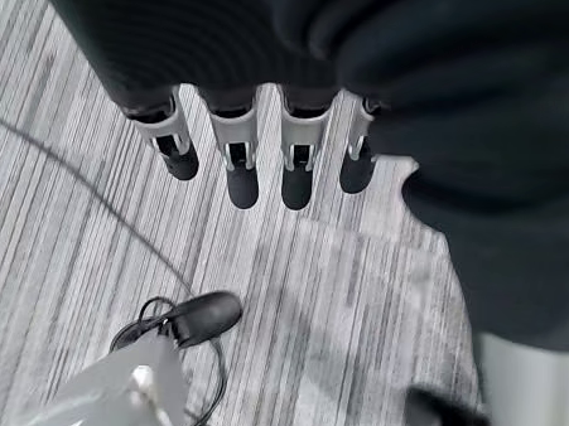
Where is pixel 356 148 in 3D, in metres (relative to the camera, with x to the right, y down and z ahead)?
(0.029, -0.025, 0.163)

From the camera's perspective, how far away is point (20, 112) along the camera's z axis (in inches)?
22.30

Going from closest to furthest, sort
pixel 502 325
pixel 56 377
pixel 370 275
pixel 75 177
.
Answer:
pixel 502 325, pixel 56 377, pixel 75 177, pixel 370 275

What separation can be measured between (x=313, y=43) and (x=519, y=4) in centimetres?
2.9

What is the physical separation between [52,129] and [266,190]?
1.026 ft

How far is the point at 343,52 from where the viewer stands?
0.217ft

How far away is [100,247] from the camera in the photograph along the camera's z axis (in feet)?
1.807

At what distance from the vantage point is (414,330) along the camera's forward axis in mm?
639

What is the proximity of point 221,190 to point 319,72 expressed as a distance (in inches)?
21.26

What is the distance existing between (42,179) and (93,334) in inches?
8.86

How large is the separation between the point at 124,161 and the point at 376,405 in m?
0.530

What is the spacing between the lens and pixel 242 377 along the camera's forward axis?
0.553 m

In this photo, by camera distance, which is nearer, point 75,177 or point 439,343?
point 75,177

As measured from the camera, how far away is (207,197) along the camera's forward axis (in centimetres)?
60.4

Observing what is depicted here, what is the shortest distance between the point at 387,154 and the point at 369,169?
10.3 cm

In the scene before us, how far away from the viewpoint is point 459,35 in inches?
2.12

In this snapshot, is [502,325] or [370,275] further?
[370,275]

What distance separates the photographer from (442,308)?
663mm

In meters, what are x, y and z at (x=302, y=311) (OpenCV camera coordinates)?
(0.028, 0.153, 0.599)

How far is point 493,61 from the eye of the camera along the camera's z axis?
0.176 feet

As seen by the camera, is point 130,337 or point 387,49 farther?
point 130,337

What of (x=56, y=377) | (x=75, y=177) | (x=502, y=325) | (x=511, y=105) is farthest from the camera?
(x=75, y=177)

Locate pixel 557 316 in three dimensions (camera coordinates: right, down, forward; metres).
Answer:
(0.048, 0.018, 0.069)
